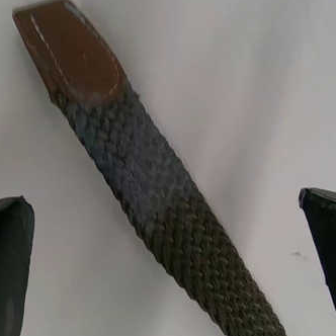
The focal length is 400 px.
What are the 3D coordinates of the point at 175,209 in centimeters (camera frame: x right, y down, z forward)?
(0.2, 1.5, 13.9)

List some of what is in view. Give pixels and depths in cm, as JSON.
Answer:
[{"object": "braided belt", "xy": [152, 202], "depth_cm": 13.3}]

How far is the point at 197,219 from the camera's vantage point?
0.144 metres

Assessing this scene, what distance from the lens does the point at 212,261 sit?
139mm

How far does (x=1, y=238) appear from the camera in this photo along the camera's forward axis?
2.96 inches

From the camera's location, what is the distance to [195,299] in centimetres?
13.7

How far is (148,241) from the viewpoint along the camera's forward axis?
12.9 cm

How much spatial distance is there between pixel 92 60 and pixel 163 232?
66 mm

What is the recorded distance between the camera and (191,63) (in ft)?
0.493

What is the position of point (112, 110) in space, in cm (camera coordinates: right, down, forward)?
(-2.0, -2.0, 14.0)

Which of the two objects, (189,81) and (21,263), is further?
(189,81)

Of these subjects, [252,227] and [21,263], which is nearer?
[21,263]

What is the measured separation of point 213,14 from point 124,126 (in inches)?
2.13

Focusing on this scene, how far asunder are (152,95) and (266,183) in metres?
0.055

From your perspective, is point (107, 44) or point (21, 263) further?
point (107, 44)

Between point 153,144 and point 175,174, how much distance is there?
0.045ft

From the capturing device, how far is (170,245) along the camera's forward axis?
13.0cm

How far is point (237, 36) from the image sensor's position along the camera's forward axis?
15.1cm
